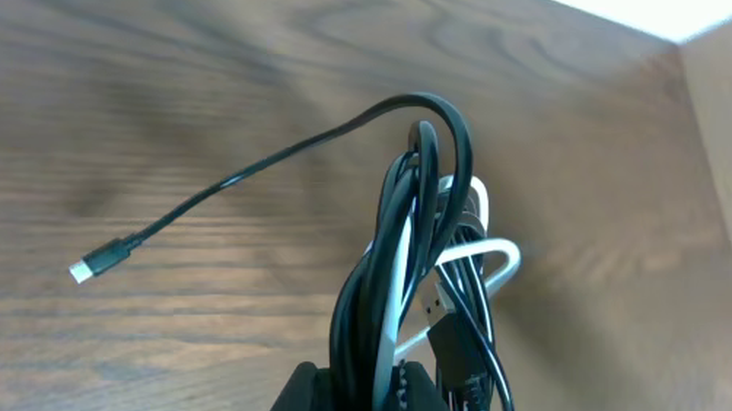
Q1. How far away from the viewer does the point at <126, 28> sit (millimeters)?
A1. 305 mm, roughly.

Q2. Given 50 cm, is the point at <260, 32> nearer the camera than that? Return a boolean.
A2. True

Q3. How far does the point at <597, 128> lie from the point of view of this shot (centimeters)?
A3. About 59 cm from the camera.

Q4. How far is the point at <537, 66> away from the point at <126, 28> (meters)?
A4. Looks like 0.43 m.

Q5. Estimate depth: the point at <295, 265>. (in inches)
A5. Its depth is about 13 in.

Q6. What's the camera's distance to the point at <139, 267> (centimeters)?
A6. Its depth is about 28 cm.

